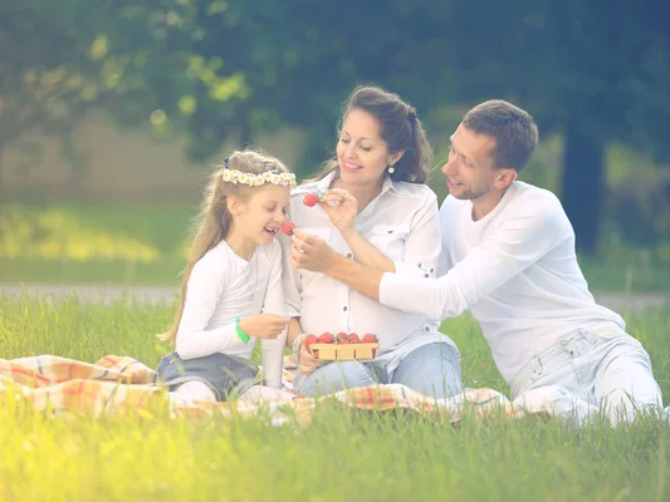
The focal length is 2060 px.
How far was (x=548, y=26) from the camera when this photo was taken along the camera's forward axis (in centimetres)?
2494

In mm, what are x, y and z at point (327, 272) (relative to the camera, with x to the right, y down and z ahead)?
(-34, 100, 9338)

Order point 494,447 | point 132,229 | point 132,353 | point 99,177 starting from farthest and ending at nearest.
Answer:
point 99,177, point 132,229, point 132,353, point 494,447

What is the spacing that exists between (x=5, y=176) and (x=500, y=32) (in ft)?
33.7

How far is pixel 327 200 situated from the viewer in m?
9.44

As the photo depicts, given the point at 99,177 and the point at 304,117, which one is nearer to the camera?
the point at 304,117

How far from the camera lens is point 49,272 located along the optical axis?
830 inches

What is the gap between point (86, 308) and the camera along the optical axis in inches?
512

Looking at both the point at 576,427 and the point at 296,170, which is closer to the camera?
the point at 576,427

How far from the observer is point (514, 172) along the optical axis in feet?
31.9

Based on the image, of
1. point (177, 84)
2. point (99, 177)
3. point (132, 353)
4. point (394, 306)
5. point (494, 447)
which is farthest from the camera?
point (99, 177)

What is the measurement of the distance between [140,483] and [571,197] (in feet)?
69.1

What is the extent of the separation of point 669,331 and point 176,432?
7.22 meters

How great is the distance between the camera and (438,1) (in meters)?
24.9

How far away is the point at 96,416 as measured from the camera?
7.81 m

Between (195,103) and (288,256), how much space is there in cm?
1687

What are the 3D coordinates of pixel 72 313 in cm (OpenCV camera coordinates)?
(-158, 37, 1236)

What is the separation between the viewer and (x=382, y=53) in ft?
85.5

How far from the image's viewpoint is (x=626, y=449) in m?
7.96

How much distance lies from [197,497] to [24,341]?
5.07 metres

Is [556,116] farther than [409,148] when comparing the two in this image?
Yes

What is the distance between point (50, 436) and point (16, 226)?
20.4m

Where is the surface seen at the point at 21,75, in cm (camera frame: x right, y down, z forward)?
(-399, -223, 2624)
